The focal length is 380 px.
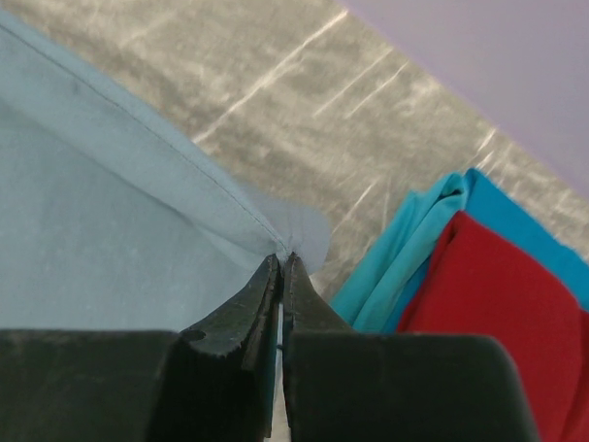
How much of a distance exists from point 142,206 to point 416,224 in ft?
0.61

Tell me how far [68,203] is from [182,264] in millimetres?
77

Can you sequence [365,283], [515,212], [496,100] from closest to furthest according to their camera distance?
[365,283], [515,212], [496,100]

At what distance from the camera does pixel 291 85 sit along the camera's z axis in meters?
0.28

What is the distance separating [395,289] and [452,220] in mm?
62

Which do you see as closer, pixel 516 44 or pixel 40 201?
pixel 40 201

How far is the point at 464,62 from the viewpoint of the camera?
1.021ft

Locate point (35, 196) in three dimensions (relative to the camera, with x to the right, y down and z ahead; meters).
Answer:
(-0.154, -0.014, 0.226)

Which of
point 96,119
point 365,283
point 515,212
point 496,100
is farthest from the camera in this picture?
point 496,100

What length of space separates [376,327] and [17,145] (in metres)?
0.26

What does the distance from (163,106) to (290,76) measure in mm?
93

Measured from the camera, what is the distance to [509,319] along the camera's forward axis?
247 mm

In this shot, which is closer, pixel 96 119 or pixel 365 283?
pixel 96 119

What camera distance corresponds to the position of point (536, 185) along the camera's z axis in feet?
1.11

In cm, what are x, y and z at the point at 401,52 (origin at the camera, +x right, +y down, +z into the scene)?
(8.6, -13.6, 30.6)

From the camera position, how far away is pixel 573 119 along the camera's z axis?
1.086ft

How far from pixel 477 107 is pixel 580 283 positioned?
16.8 cm

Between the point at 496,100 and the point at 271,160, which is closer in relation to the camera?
the point at 271,160

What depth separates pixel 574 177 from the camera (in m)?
0.35

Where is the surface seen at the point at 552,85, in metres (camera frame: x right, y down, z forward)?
(0.220, -0.116, 0.320)

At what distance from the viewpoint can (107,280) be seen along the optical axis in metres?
0.23

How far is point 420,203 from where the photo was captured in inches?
11.03

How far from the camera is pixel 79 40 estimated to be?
0.24 m
